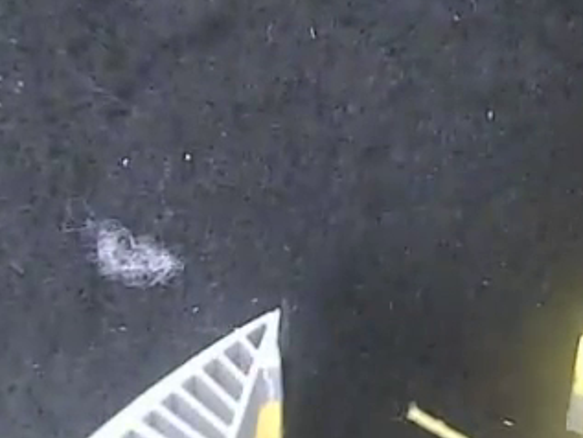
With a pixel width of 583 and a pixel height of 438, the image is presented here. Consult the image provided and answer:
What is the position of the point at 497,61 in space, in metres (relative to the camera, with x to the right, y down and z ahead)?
(0.038, -0.029, 0.151)

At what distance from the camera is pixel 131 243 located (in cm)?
14.6

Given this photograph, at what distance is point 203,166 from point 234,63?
19 mm

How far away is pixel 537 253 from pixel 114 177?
76mm

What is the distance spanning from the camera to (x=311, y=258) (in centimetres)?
14.8

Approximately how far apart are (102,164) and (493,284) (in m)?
0.072

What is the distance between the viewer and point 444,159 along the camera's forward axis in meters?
0.150

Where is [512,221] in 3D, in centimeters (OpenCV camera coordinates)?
(4.1, 0.1, 15.1)

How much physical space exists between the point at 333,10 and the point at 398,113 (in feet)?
0.071

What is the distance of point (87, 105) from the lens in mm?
147

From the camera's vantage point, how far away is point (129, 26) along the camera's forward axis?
0.483 ft

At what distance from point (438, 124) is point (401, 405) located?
2.02 inches

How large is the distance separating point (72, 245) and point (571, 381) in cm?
9.1

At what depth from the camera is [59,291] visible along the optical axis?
0.478ft

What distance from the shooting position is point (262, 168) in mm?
148

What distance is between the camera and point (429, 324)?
14.9 cm

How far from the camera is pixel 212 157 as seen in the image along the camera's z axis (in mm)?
148

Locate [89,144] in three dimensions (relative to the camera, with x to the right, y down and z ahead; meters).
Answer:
(-0.034, -0.013, 0.146)
